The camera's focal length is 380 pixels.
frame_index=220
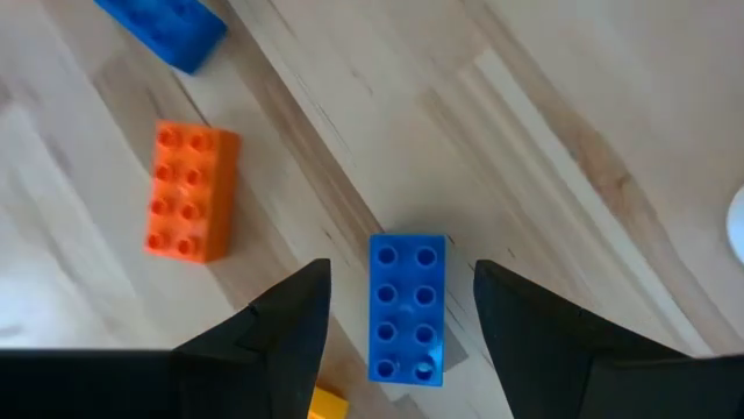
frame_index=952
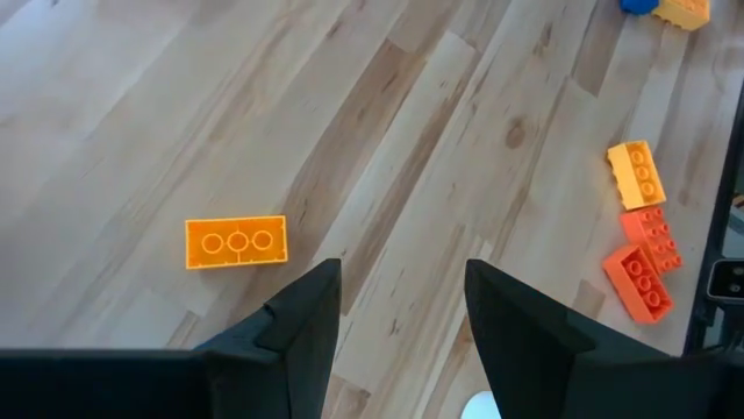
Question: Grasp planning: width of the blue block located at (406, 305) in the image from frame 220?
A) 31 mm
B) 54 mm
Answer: A

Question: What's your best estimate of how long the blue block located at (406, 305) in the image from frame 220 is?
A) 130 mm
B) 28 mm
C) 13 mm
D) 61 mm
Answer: D

